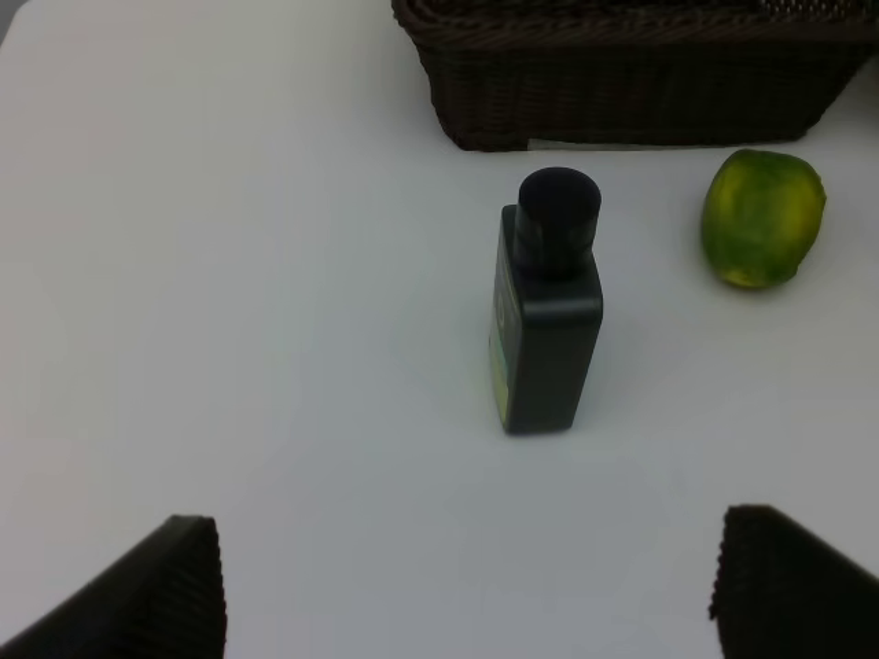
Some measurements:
Aligning the fingers with the dark brown basket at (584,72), as seen in the wrist camera, takes a vertical move of 2.7 cm up.
The lateral shift required before the jaws line up with the dark green pump bottle is 3.8 cm to the right.
To reach the dark brown basket, the hand has to go right.
Along where the gripper points, the separation between its tips and the green fruit is 32.4 cm.
Measured left/right from the fingertips, the green fruit sits 16.3 cm to the right.
Only counting the approach direction, the dark green pump bottle is forward of the fingertip plane by 21.4 cm.
